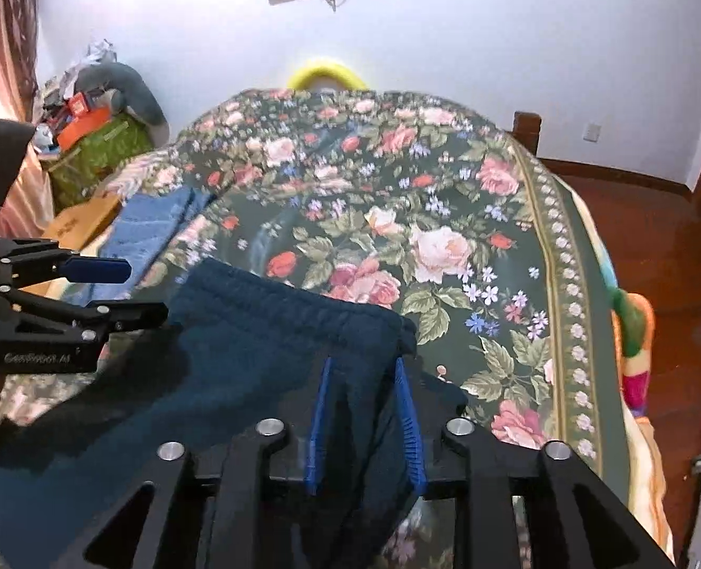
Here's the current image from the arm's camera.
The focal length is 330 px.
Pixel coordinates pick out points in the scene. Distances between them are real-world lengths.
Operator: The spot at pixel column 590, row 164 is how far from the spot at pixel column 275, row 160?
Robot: 160.4 cm
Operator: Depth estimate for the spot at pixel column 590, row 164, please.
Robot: 125.3 cm
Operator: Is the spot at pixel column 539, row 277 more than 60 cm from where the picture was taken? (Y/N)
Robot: N
